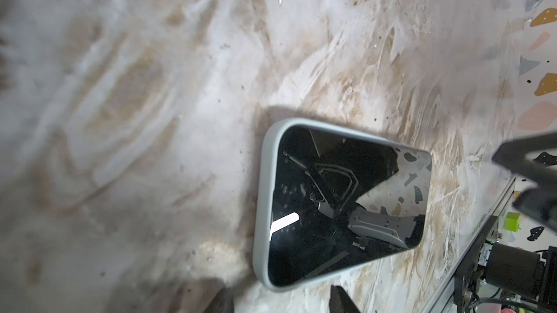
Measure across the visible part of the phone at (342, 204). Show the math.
Physical span: about 7.4 cm
Opposite edges: (336, 273), (349, 129)
Span in pixels = sqrt((349 - 336)^2 + (273 - 129)^2) = 145 px
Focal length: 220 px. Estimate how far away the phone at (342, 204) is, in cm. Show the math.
Depth = focal length * physical span / span in pixels = 220 * 7.4 / 145 = 11.2 cm
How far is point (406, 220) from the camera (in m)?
0.162
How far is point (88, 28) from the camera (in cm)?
6.2
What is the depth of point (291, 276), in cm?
10.3
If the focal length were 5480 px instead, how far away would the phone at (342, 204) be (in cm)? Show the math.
Depth = focal length * physical span / span in pixels = 5480 * 7.4 / 145 = 279.7 cm
